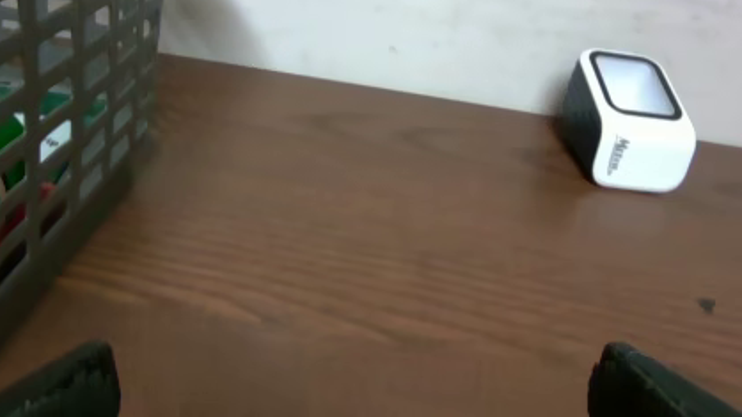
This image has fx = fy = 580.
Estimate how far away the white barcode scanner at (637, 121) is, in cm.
50.2
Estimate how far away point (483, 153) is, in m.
0.521
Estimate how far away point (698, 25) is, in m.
0.564
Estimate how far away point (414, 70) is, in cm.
60.8
